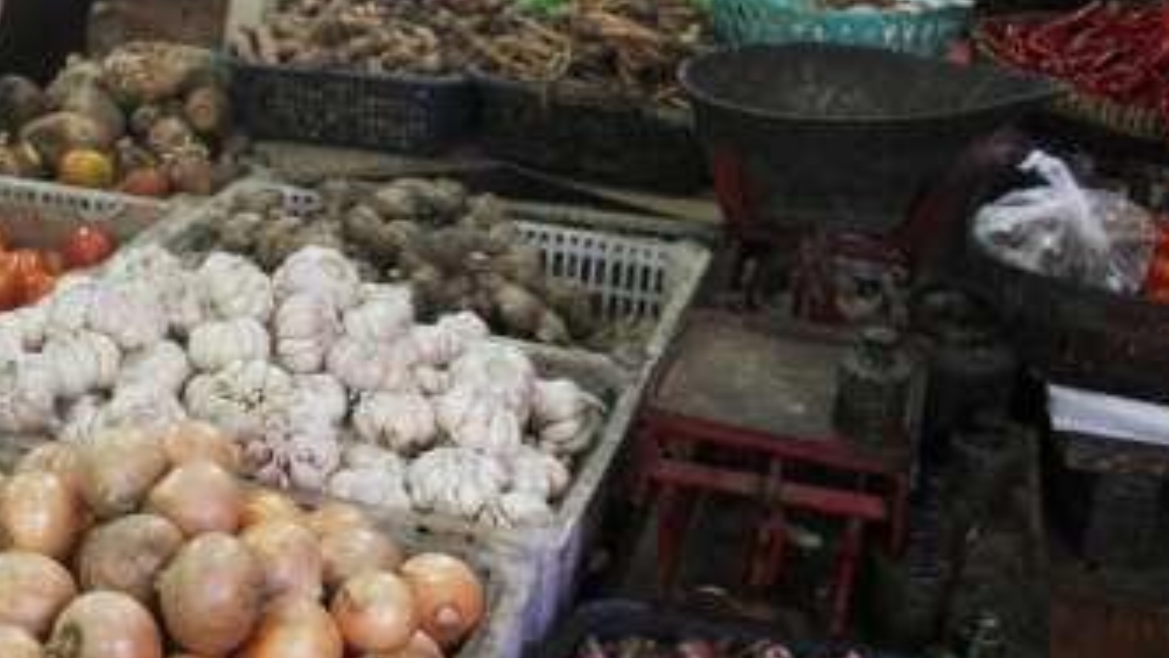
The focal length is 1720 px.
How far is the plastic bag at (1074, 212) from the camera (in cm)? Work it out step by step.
Edges: (979, 207), (1142, 288)
True span ≈ 26.7 cm
Span in pixels = √((1142 - 979)² + (288 - 207)²) = 182 px
Depth = focal length · true span / span in pixels = 1720 · 26.7 / 182 = 252.3 cm
